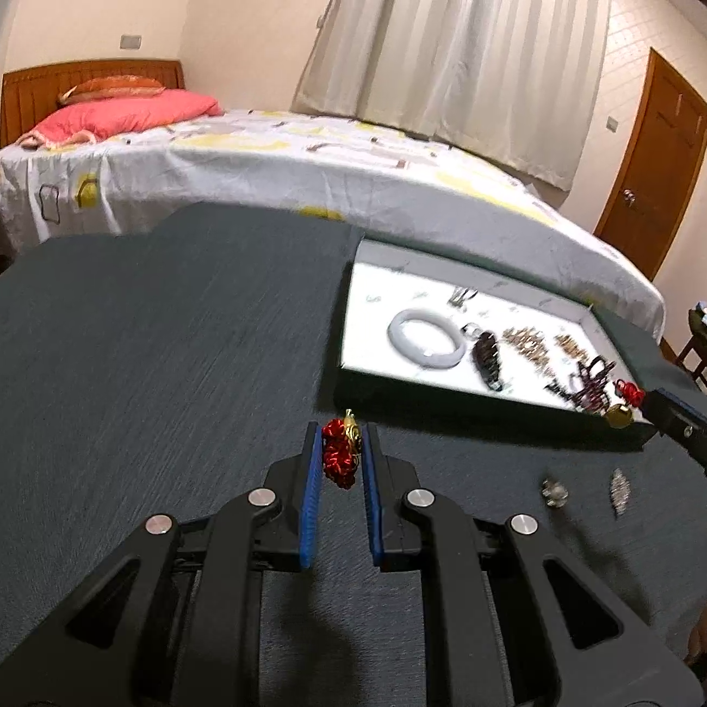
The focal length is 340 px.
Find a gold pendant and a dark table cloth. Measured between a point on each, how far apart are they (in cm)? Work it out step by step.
Gold pendant: at (341, 454), depth ≈ 11.3 cm
Dark table cloth: at (153, 354), depth ≈ 21.9 cm
Gap across the image ≈ 14.3 cm
Depth gap = 21.9 − 11.3 = 10.6 cm
Straight-line distance = √(gap across the image² + depth gap²) = √(14.3² + 10.6²) = 17.8 cm
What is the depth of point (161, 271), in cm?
29.8
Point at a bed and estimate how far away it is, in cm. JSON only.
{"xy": [289, 163], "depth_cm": 51.3}
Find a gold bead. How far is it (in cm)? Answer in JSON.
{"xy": [618, 415], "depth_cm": 15.3}
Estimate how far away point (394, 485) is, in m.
0.084
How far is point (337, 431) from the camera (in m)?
0.115
